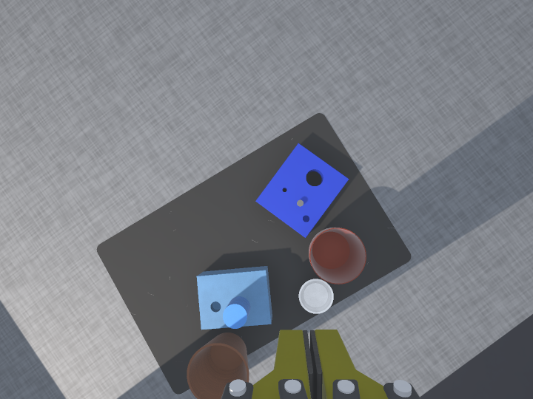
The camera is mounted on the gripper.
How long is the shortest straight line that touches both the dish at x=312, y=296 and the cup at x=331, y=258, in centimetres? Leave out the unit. 1.6
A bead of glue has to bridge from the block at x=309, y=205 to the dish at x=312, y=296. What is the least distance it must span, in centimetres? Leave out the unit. 6.7
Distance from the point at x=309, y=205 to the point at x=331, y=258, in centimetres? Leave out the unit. 9.4
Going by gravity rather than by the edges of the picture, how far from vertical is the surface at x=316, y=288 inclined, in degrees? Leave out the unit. 90
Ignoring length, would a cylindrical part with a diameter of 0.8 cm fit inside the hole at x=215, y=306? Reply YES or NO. YES
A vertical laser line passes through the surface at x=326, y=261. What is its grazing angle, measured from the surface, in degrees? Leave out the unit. 90
